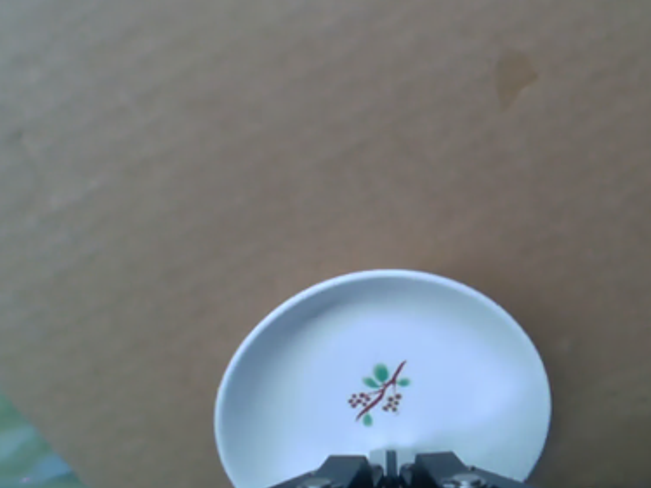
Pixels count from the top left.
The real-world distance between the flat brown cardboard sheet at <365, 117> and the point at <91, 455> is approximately 146 millimeters.
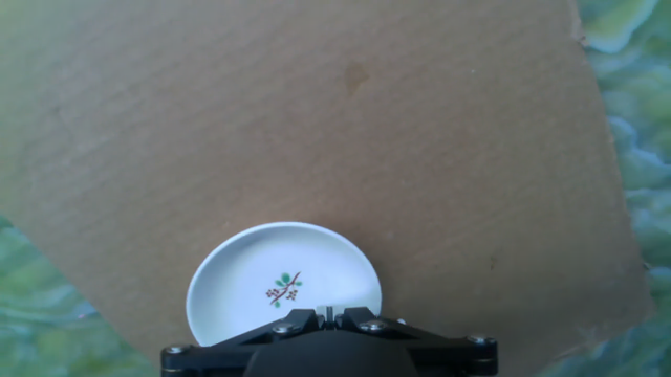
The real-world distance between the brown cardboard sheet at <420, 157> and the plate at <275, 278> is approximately 100 millimeters.
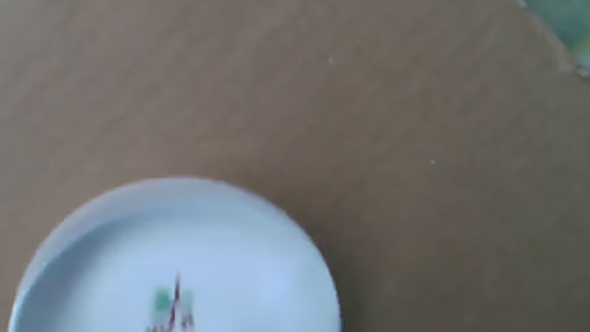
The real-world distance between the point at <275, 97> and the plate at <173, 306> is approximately 72 millimeters.
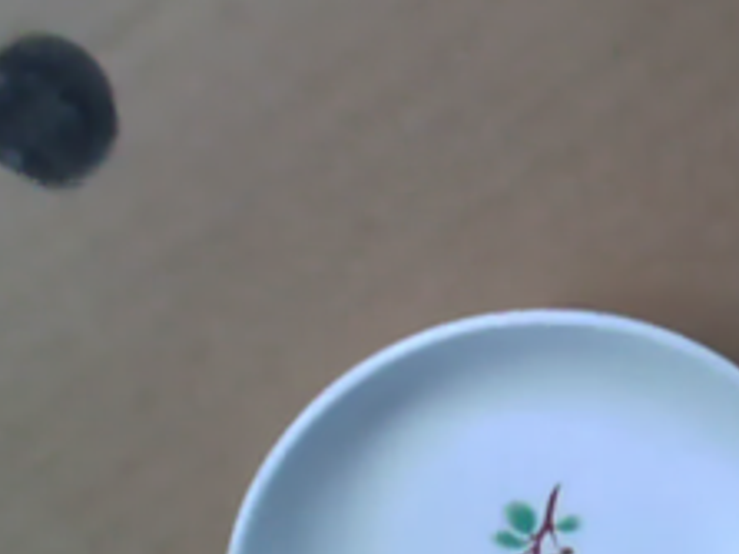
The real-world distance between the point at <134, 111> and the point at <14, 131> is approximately 18 millimeters.
